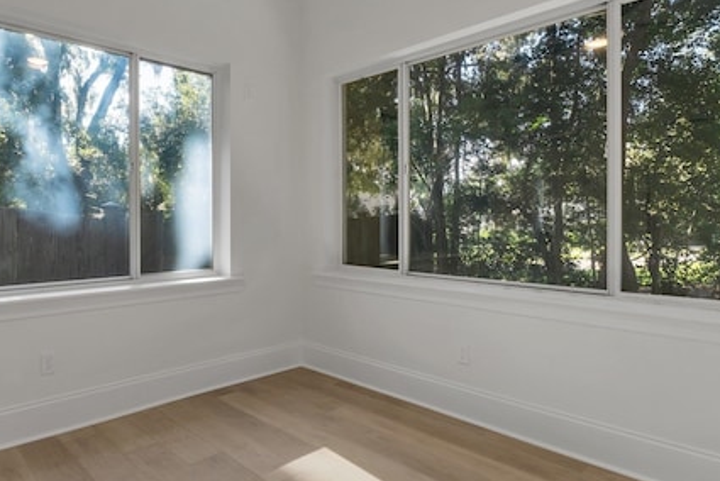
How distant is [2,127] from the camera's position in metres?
2.44

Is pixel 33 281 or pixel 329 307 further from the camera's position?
pixel 329 307

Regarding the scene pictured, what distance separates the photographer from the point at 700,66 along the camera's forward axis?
7.82ft

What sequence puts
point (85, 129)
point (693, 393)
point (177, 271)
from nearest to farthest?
point (693, 393), point (85, 129), point (177, 271)

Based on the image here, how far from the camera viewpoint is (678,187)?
246 centimetres

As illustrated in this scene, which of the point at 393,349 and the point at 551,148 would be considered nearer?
the point at 551,148

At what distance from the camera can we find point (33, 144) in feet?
8.40

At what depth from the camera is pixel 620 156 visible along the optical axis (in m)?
2.60

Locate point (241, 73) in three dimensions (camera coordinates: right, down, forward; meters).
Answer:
(-0.88, -1.22, 3.47)

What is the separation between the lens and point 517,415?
113 inches

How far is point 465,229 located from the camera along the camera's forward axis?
3.20 m

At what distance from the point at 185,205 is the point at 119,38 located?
1168mm

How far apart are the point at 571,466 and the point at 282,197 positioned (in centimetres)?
249

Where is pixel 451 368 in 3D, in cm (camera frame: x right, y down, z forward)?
(53, 77, 314)

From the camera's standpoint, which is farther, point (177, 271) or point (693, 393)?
point (177, 271)

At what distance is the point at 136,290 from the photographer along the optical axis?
9.58ft

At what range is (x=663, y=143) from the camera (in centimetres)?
249

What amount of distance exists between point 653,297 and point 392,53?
2078 mm

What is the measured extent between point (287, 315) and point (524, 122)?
2.20 m

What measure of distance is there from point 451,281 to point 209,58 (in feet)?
7.35

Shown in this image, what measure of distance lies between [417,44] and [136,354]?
266 cm

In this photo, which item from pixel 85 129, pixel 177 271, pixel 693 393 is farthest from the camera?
pixel 177 271

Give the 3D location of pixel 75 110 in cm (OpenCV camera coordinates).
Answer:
(-172, -78, 274)
